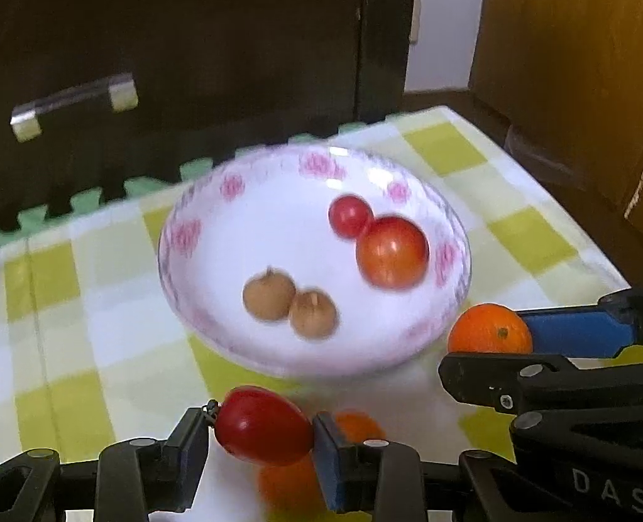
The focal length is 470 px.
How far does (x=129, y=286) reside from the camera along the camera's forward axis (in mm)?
287

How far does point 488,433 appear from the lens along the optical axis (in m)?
0.234

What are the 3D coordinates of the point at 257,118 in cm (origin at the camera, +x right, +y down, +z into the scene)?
(-5.0, -11.8, 37.3)

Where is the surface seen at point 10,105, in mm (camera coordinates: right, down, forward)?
(-216, -119, 270)

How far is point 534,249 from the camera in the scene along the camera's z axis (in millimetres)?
327

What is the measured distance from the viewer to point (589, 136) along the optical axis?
693 mm

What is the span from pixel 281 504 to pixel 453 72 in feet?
3.093

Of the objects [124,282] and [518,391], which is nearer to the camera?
[518,391]

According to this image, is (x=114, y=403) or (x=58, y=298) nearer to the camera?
(x=114, y=403)

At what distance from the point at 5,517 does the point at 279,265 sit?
24.5 cm

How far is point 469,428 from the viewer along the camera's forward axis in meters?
0.236

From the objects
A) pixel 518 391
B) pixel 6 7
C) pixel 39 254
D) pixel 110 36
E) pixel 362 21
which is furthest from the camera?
pixel 362 21

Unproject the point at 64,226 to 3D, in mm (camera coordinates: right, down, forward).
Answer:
(-193, -30, 319)

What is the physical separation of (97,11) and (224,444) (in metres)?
0.285

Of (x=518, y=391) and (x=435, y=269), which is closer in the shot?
(x=518, y=391)

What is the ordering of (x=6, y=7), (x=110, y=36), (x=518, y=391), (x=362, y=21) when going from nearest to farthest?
(x=518, y=391), (x=6, y=7), (x=110, y=36), (x=362, y=21)

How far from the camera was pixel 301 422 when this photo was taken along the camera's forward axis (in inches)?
5.73

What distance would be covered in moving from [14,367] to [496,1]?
0.959m

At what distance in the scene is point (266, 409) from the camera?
0.141 metres

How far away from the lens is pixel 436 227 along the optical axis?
0.300 m

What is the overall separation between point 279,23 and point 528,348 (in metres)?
0.287

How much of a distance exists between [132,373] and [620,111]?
2.499 feet

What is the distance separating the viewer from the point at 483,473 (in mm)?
86
